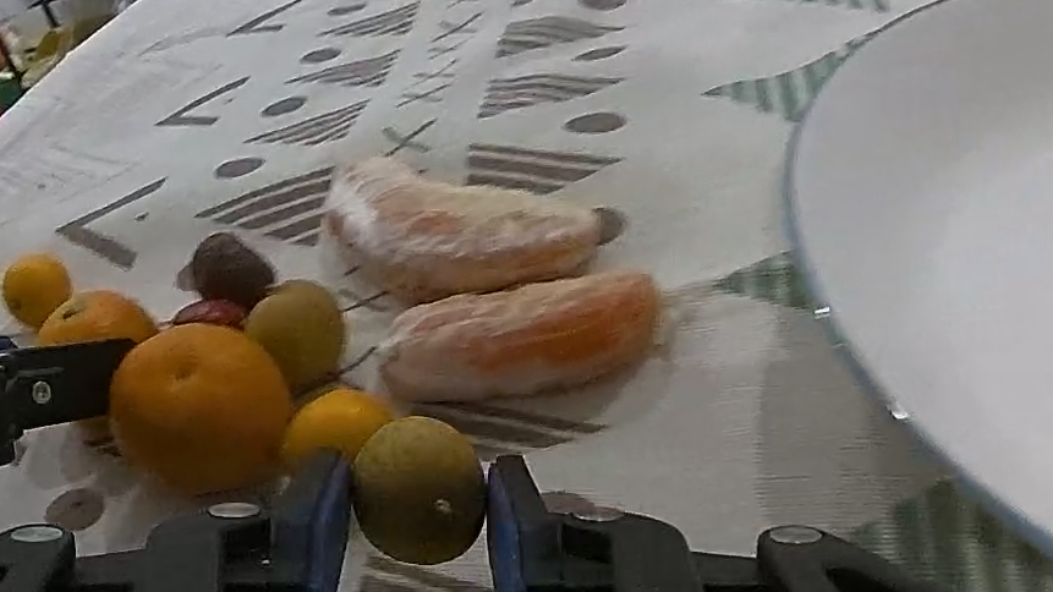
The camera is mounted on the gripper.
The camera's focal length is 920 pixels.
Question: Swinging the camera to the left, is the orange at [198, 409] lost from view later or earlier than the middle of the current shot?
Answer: Later

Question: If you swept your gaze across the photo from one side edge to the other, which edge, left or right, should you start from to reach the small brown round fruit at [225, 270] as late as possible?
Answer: Right

